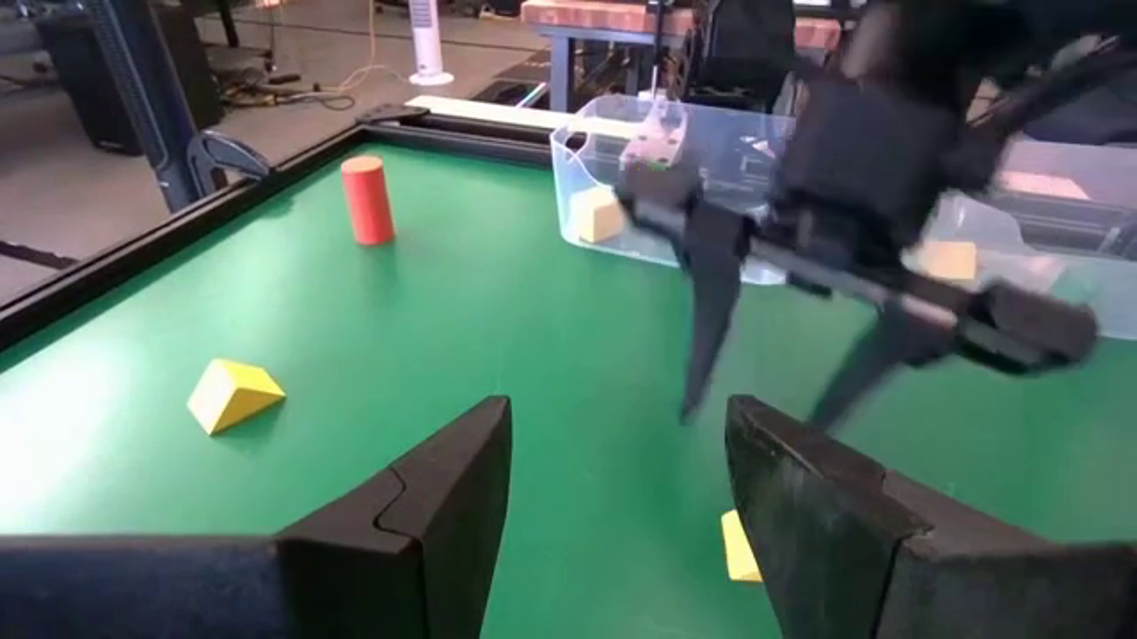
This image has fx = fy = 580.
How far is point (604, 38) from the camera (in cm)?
143.0
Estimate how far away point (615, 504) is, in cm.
26.2
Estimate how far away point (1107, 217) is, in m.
0.441
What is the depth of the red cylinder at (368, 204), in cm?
42.8
